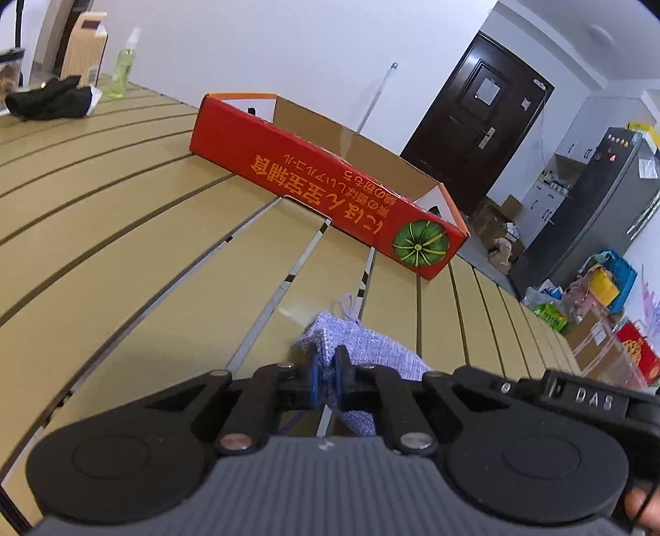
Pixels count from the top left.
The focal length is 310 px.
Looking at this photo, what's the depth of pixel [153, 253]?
18.4 centimetres
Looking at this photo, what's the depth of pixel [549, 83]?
245.4 centimetres
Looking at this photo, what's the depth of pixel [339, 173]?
29.6 centimetres
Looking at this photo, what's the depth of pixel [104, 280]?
14.9 centimetres
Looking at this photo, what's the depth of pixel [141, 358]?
13.0 centimetres
